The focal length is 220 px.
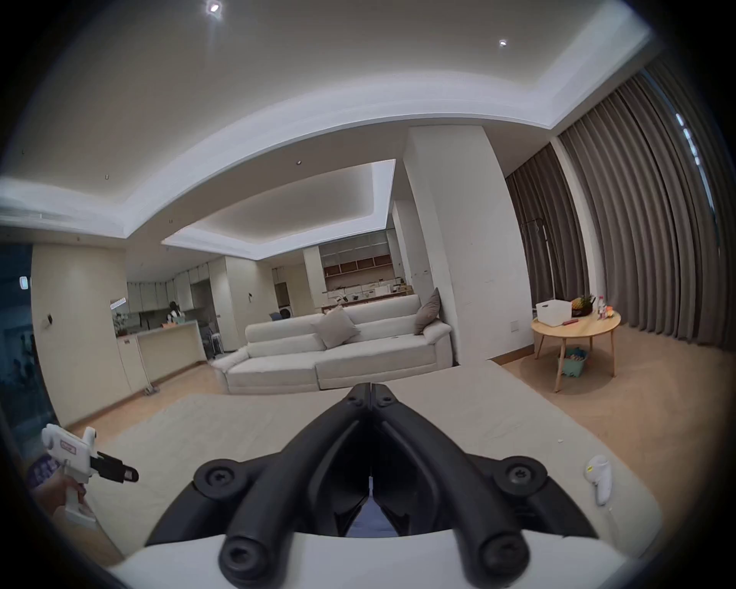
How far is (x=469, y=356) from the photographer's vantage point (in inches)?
68.79

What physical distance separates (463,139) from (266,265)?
20.645ft

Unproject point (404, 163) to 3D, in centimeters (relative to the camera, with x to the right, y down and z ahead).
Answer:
(42.7, -152.3, 222.2)

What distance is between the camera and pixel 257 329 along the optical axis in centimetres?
266.5

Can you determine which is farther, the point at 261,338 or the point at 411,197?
the point at 411,197

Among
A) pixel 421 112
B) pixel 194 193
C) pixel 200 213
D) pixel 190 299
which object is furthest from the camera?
pixel 190 299

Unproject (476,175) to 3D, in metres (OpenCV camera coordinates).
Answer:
(0.995, -1.084, 1.640)

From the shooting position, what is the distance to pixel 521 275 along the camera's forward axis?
167.5cm

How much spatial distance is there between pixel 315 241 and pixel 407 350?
4.185 meters

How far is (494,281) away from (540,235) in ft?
6.559

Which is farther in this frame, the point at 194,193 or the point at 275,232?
the point at 275,232

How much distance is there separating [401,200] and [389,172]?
3.261 ft

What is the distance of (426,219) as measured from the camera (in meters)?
2.008

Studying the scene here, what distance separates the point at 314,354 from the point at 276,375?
499 millimetres

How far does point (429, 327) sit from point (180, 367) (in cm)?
454.4

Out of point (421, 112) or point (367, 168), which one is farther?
point (367, 168)

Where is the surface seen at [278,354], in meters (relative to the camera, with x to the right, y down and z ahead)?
(-1.103, 0.744, 2.511)

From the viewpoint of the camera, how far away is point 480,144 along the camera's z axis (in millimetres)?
1611

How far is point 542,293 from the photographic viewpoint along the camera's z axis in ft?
9.220

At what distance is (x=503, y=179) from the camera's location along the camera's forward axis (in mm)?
1625

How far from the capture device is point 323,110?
1.535 m

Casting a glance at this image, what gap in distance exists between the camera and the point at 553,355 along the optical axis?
4.999 feet

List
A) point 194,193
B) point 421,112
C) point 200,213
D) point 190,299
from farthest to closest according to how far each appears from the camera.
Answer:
point 190,299 → point 200,213 → point 194,193 → point 421,112
